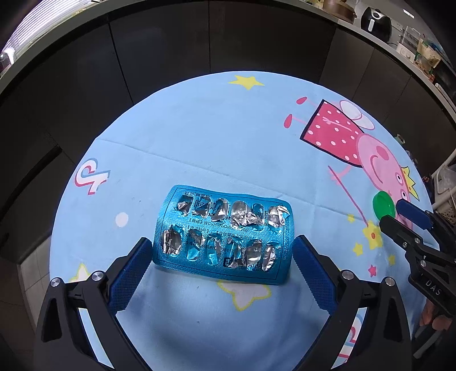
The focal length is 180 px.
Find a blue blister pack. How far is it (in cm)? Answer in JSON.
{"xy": [217, 235], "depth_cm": 11.3}
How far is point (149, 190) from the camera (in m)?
0.15
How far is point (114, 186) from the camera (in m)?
0.15
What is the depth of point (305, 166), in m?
0.16
